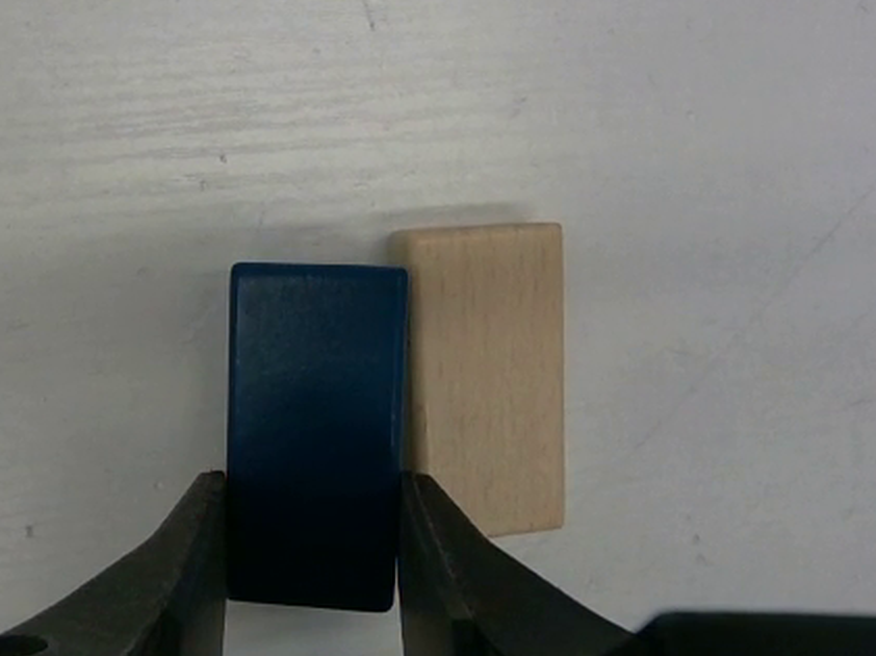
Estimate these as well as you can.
If the pale tan rectangular wooden block at (485, 282) is dragged toward the dark blue block at (315, 328), which side of the pale tan rectangular wooden block at (485, 282) leads, left or right?
Answer:
left
If the wrist camera were rolled a half turn about its viewing axis before the shot, which side of the pale tan rectangular wooden block at (485, 282) would the dark blue block at (315, 328) appear on, right or left?
Answer:
right
